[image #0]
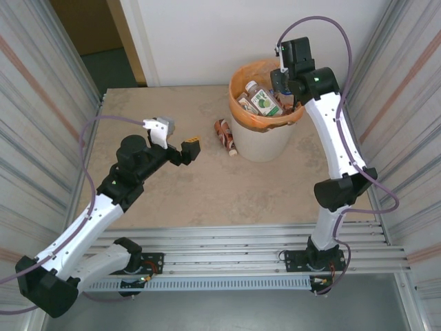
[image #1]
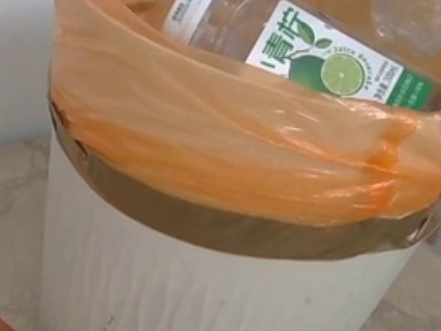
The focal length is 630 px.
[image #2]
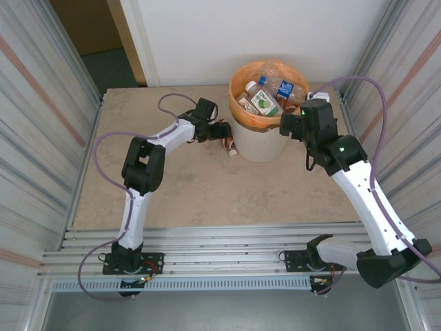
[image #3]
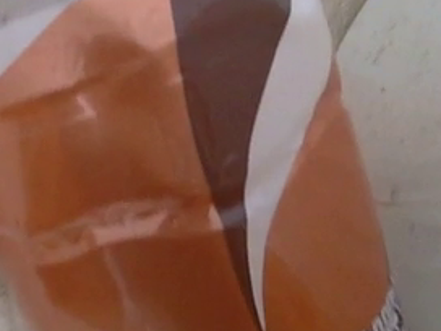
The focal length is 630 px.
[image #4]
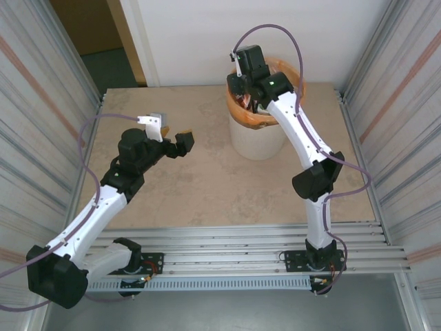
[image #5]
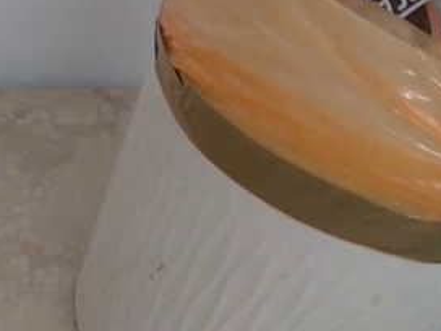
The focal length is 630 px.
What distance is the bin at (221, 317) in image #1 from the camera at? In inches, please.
Around 13.3 inches
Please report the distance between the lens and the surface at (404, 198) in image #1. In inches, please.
Around 11.9 inches
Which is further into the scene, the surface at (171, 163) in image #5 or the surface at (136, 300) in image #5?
The surface at (136, 300) in image #5
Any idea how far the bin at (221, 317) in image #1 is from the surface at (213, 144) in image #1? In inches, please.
Around 4.2 inches
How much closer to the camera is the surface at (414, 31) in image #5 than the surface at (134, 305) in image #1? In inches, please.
4.1 inches
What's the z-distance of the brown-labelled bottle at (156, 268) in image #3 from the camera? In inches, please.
Around 2.9 inches
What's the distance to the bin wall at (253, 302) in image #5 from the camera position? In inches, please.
Around 13.0 inches
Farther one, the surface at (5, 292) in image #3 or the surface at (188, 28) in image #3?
The surface at (5, 292) in image #3
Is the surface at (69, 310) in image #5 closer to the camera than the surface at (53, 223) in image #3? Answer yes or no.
No
